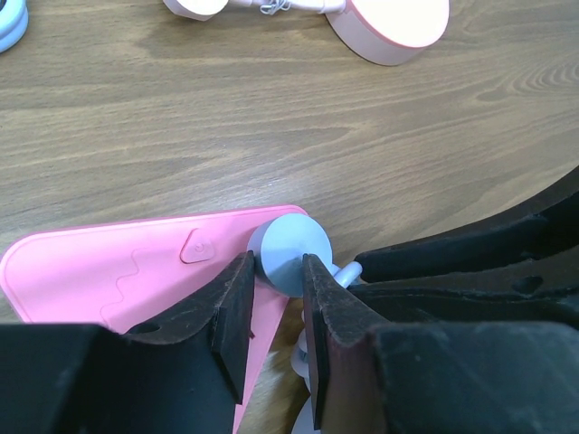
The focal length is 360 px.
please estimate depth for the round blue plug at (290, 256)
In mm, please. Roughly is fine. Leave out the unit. 147
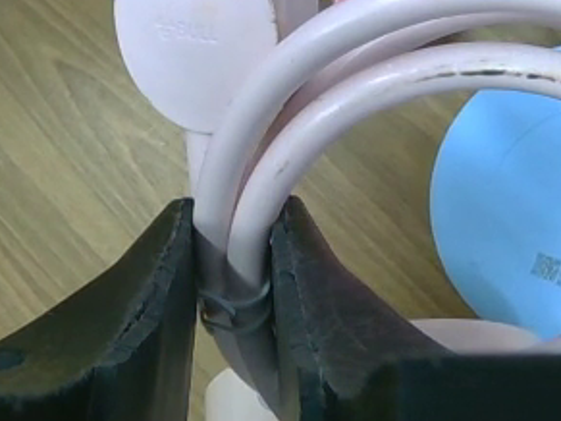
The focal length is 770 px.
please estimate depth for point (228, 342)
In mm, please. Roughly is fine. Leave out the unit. 137
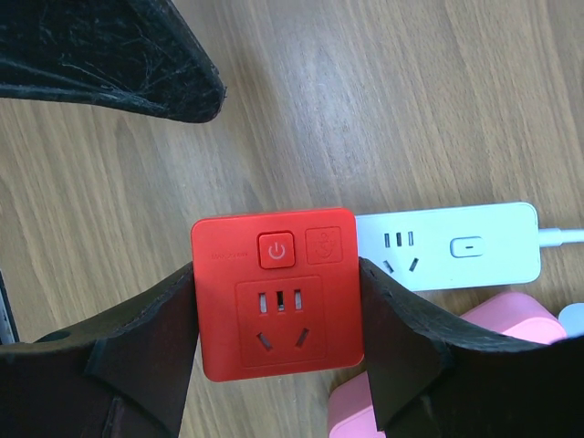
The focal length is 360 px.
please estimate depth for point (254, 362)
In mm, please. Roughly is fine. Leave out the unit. 129
